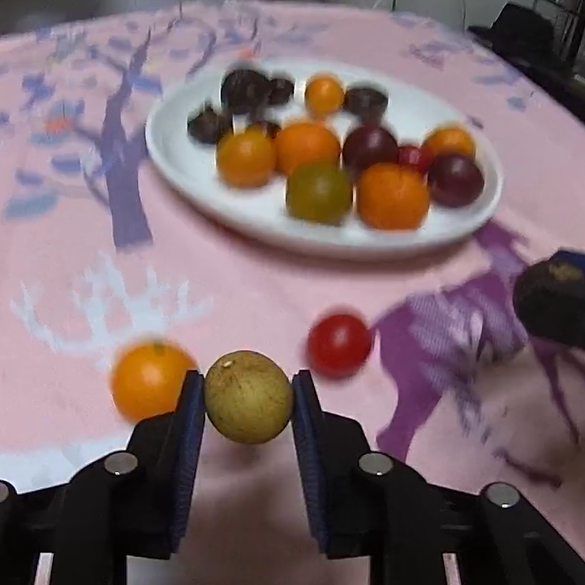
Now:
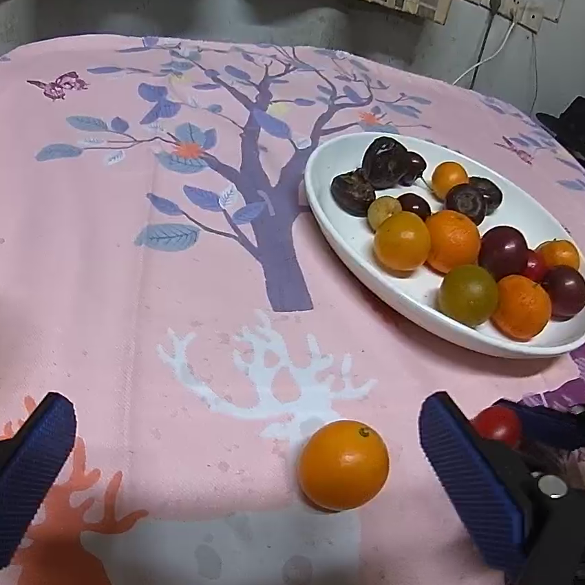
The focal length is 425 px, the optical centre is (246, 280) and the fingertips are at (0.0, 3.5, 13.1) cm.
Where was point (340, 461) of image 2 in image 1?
[142, 379]
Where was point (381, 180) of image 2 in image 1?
[240, 107]
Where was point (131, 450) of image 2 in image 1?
out of view
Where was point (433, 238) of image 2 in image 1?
[279, 149]
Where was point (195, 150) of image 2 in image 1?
[64, 124]
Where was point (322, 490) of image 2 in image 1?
[125, 407]
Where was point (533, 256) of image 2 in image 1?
[415, 150]
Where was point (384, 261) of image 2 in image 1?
[228, 183]
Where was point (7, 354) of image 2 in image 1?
out of view
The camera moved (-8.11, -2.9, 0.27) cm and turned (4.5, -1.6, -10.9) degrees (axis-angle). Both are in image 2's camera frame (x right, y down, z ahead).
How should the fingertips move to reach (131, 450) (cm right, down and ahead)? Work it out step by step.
Match in image 1: out of view, so can't triangulate
Depth by eye ≈ 16.6 cm
Right of the camera ≈ -4.9 cm
Down from the camera ≈ 7.2 cm
From the fingertips = (right, down, depth) - fingertips = (-4.9, 7.2, 16.6) - (0.0, 3.5, 13.1) = (-4.9, 3.7, 3.5) cm
Between the fingers? no
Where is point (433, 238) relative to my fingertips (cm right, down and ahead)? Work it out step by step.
Match in image 1: (279, 149)
Lens distortion: too large to triangulate
Depth by eye ≈ 26.1 cm
Right of the camera ≈ 12.4 cm
Down from the camera ≈ -2.8 cm
From the fingertips = (right, down, depth) - fingertips = (12.4, -2.8, 26.1) - (0.0, 3.5, 13.1) = (12.4, -6.3, 13.0) cm
Between the fingers? no
